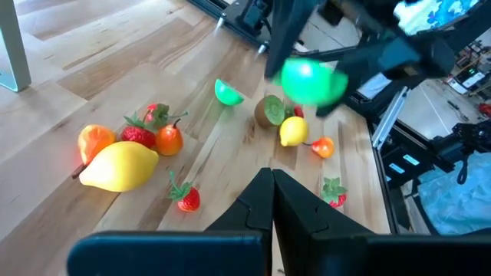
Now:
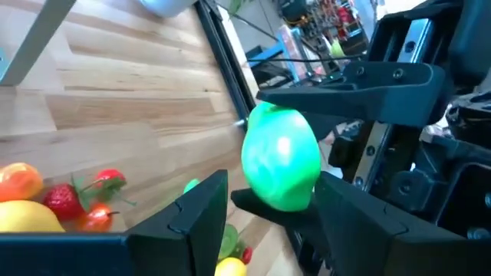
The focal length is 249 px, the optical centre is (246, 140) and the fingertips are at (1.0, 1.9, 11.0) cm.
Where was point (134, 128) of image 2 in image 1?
[142, 70]
